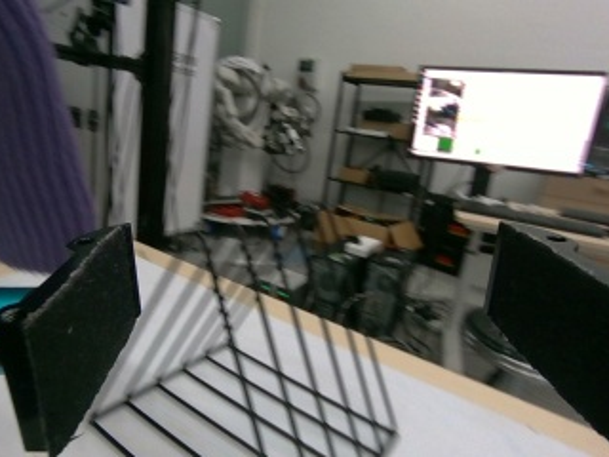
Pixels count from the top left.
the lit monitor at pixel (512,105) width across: 0.34 m
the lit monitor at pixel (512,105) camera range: 1.51 m
